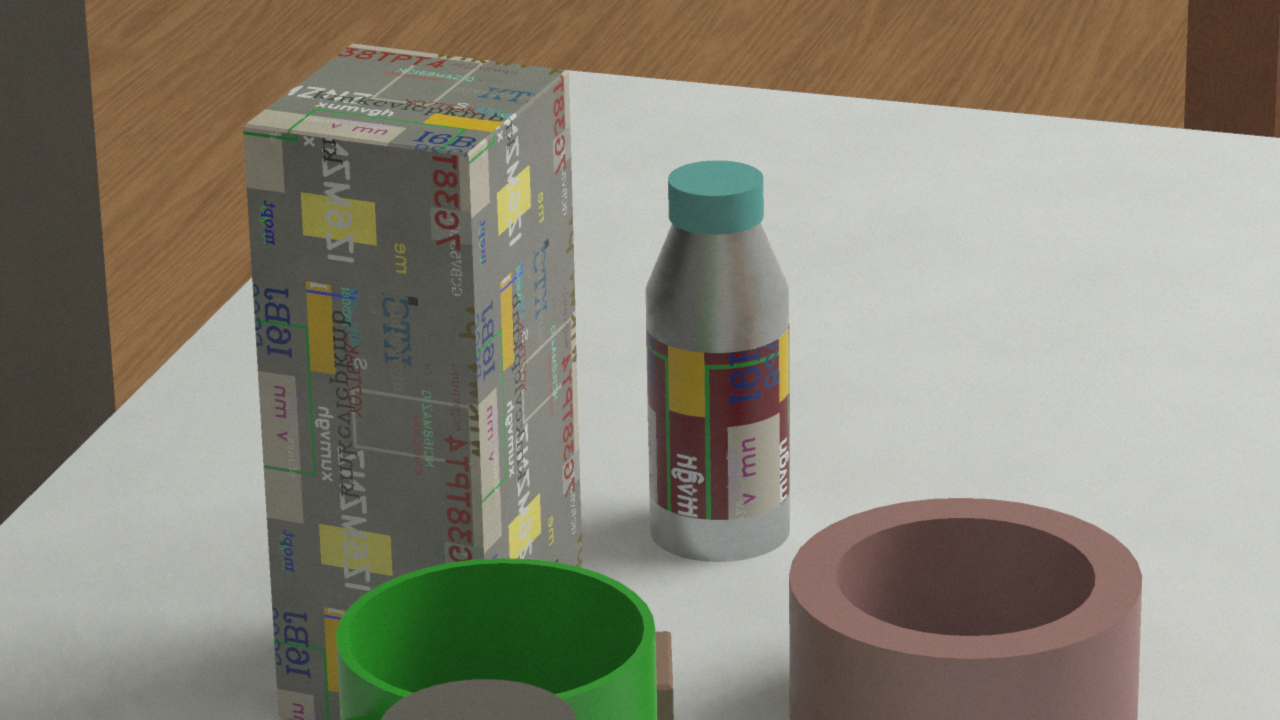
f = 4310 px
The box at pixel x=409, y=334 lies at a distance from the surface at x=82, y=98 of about 0.69 m.
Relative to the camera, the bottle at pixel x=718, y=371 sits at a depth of 1.35 m.
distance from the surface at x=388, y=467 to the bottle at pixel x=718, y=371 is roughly 0.15 m
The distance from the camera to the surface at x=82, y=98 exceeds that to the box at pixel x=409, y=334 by 0.66 m.
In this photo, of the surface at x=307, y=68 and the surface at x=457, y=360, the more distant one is the surface at x=307, y=68.
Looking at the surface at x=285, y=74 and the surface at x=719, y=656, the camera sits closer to the surface at x=719, y=656.
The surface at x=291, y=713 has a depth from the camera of 1.29 m.
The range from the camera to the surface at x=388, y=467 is 1.24 m.
